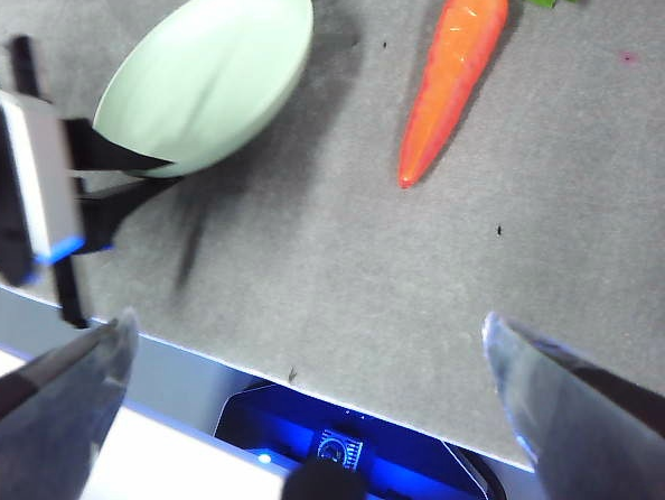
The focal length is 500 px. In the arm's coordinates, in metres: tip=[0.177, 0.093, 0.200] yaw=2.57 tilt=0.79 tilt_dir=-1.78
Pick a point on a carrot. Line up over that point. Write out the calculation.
Carrot: at (452, 73)
Spot straight below the gripper: (417, 378)
Offset right in the image ≈ 0.038 m
Offset up in the image ≈ 0.181 m
Image right, in the arm's axes = (cos(yaw), sin(yaw)) = (cos(2.57), sin(2.57)) = (-0.841, 0.541)
Image up, in the arm's axes = (-sin(yaw), cos(yaw)) = (-0.541, -0.841)
Move = offset right × image right + offset up × image up = 0.038 × (-0.841, 0.541) + 0.181 × (-0.541, -0.841) = (-0.130, -0.132) m
Target = tip + move = (0.177, 0.093) + (-0.130, -0.132) = (0.047, -0.039) m
Distance to move = √((-0.130)² + (-0.132)²) = 0.185 m
Lined up to begin with (within 0.02 m)? 0.185 ≥ 0.02, so no
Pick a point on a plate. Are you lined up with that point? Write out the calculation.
Plate: at (212, 68)
Spot straight below the gripper: (417, 378)
Offset right in the image ≈ -0.148 m
Offset up in the image ≈ 0.240 m
Image right, in the arm's axes = (cos(yaw), sin(yaw)) = (cos(2.57), sin(2.57)) = (-0.841, 0.541)
Image up, in the arm's axes = (-sin(yaw), cos(yaw)) = (-0.541, -0.841)
Move = offset right × image right + offset up × image up = -0.148 × (-0.841, 0.541) + 0.240 × (-0.541, -0.841) = (-0.005, -0.282) m
Target = tip + move = (0.177, 0.093) + (-0.005, -0.282) = (0.172, -0.189) m
Distance to move = √((-0.005)² + (-0.282)²) = 0.282 m
Lined up (within 0.02 m)? 0.282 ≥ 0.02, so no
